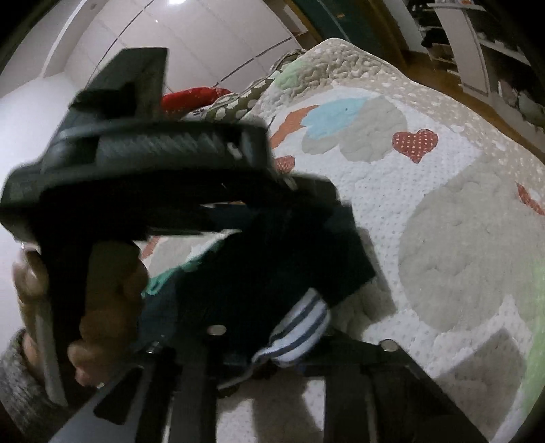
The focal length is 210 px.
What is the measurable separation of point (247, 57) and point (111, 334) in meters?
2.12

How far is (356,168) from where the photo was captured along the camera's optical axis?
15.9cm

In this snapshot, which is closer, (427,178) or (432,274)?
(432,274)

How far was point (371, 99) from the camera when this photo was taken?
0.633 feet

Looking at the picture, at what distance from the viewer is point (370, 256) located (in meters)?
0.11

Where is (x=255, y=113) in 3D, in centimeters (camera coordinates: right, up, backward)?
(-3.3, 30.3, -46.0)

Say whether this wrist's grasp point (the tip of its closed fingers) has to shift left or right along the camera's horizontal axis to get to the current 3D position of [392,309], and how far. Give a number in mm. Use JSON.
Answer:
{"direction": "right", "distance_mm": 61}

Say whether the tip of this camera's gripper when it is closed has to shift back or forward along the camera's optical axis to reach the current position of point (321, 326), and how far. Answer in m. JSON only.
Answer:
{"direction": "back", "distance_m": 0.054}

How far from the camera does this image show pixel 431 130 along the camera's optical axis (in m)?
0.13

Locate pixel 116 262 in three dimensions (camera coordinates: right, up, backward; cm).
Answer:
(-6.8, -1.2, -7.5)

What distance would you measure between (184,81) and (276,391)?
2.29m

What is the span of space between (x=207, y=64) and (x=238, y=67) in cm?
30.1

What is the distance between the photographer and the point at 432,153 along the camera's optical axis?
0.383 ft

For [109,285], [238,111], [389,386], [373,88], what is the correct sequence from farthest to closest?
[238,111] > [373,88] > [109,285] > [389,386]

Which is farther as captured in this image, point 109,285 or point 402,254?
point 402,254

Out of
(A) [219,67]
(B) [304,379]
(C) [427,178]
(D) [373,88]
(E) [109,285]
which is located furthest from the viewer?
(A) [219,67]

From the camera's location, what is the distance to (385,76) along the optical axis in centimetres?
22.0

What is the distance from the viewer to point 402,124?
0.490 feet

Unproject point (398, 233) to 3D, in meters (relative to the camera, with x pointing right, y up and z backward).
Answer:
(0.078, 0.001, -0.109)

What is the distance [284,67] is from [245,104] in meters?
0.17

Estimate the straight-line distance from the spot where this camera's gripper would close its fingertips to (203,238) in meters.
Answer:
0.15

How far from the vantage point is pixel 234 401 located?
0.334 feet

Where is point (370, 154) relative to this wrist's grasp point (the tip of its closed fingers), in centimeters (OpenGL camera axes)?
(8.7, 10.5, -2.7)

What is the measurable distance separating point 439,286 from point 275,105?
0.46 meters

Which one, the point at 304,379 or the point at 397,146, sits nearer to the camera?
the point at 304,379

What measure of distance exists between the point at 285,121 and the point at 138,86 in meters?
0.28

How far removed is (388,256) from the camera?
4.15 inches
